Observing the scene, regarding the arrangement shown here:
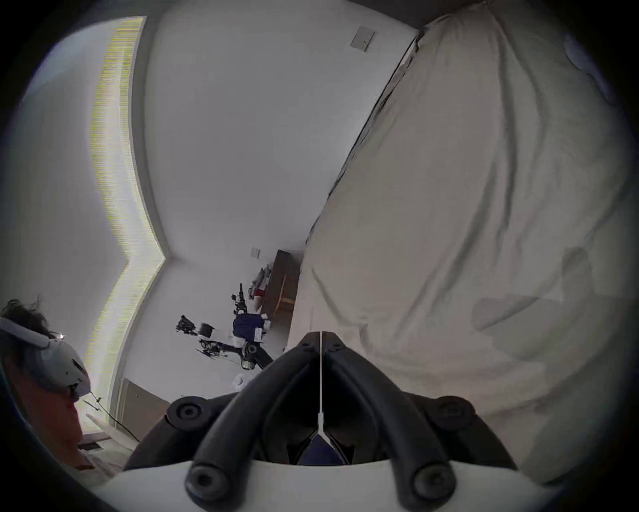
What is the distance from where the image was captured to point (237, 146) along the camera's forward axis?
1188 mm

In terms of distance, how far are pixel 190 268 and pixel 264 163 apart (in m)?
2.030

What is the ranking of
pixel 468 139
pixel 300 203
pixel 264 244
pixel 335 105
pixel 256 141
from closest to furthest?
pixel 468 139, pixel 335 105, pixel 256 141, pixel 300 203, pixel 264 244

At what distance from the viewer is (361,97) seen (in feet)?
2.909

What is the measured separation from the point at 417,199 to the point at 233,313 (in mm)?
2582

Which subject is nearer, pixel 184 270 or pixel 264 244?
pixel 264 244

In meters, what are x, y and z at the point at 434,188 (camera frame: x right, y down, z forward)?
(0.231, -0.136, 0.319)

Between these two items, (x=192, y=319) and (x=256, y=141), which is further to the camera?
(x=192, y=319)

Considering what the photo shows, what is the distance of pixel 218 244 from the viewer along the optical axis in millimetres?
2037

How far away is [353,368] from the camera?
0.233 ft

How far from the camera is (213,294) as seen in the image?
2.356 m

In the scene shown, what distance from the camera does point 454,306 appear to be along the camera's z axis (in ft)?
0.714

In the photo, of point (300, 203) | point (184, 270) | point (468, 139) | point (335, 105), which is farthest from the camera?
point (184, 270)

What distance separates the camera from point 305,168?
4.322ft

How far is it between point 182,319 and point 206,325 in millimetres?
373

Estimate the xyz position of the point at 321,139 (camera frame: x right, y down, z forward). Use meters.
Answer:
(0.018, -0.800, 1.139)

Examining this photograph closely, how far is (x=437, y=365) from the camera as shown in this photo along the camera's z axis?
205mm

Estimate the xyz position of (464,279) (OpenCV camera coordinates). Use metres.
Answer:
(0.203, 0.032, 0.214)

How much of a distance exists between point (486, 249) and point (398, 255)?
0.211 meters

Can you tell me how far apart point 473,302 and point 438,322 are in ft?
0.213

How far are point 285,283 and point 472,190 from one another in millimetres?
1725

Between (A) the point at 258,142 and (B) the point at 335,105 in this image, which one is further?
(A) the point at 258,142

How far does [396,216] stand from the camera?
1.444 ft
